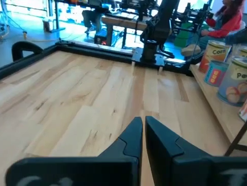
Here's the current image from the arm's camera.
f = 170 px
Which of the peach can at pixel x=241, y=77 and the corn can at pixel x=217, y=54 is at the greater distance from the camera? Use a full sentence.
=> Of the two, the peach can at pixel x=241, y=77 and the corn can at pixel x=217, y=54, the farther is the corn can.
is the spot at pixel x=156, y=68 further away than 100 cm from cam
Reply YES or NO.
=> NO.
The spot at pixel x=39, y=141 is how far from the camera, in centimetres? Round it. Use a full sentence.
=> The camera sees the spot at pixel x=39, y=141 at a depth of 28 cm.
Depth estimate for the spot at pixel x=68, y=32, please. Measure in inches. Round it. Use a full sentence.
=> The z-distance from the camera to the spot at pixel x=68, y=32 is 160 in.
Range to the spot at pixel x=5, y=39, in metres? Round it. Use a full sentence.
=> The spot at pixel x=5, y=39 is at a depth of 3.32 m.
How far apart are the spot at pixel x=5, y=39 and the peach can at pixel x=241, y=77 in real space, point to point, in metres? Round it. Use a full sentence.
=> Going straight from the spot at pixel x=5, y=39 to the peach can at pixel x=241, y=77 covers 4.06 m.
